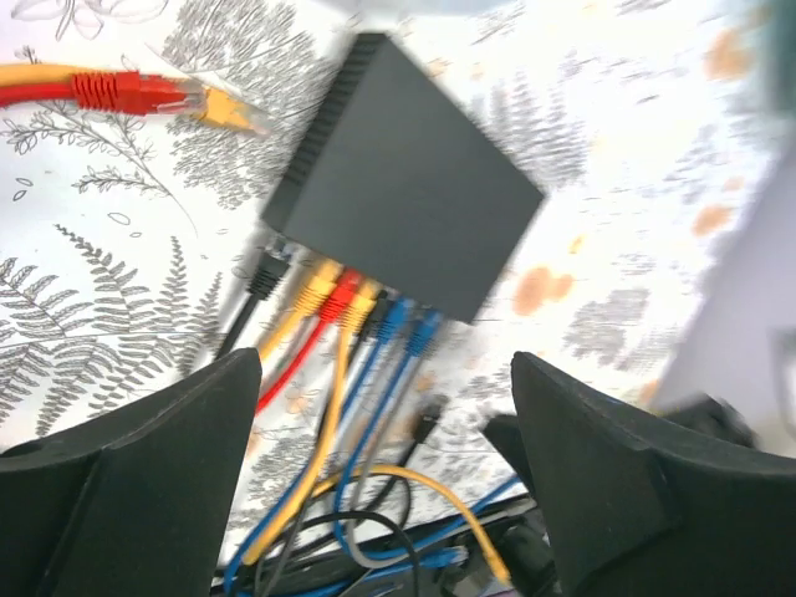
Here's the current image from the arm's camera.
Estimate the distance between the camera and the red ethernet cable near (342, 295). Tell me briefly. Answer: It's about 26.2 cm away.
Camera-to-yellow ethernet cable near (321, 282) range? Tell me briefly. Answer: 25.2 cm.
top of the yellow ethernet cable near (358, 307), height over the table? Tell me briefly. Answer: It reaches 1.8 cm.
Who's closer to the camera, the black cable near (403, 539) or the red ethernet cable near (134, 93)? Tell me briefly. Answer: The red ethernet cable is in front.
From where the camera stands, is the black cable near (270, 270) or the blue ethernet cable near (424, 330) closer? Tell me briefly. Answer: The black cable is closest.
